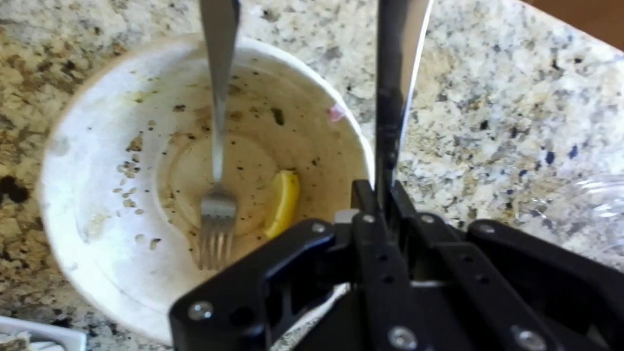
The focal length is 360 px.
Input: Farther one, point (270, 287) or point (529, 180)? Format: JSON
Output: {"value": "point (529, 180)"}
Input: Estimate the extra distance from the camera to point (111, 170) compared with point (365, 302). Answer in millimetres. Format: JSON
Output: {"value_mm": 165}
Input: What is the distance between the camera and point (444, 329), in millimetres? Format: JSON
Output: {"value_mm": 81}
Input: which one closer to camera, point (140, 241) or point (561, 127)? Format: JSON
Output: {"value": "point (140, 241)"}
